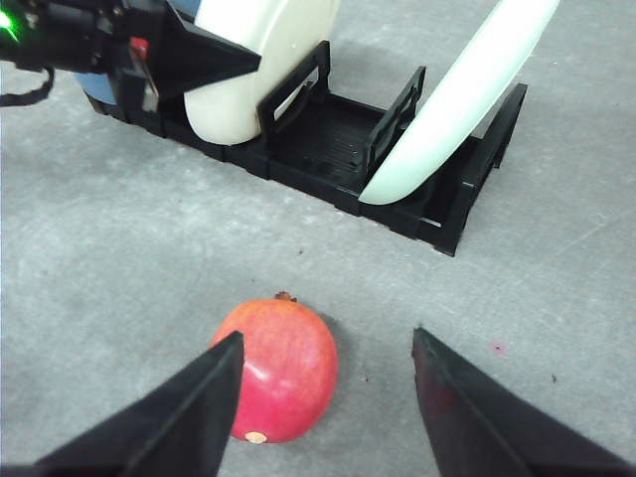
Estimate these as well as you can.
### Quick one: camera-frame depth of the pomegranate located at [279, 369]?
~0.230 m

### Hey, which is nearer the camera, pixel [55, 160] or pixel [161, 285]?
Pixel [161, 285]

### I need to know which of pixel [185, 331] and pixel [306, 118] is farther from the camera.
Pixel [306, 118]

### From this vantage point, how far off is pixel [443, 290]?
~0.331 m

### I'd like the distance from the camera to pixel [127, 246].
~0.370 m

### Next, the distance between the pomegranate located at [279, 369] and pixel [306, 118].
~0.278 m

